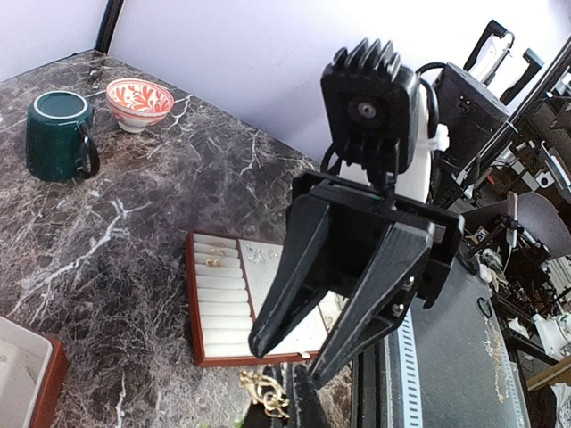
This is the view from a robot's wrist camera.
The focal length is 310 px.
From the cream-padded tray at pixel 233,271, which vertical direction in the image leads to the dark green mug? Say up or down.
Answer:
Up
Which direction, right or left, would a robot push the dark green mug to get it to the cream-padded tray at pixel 233,271?
Answer:
Right
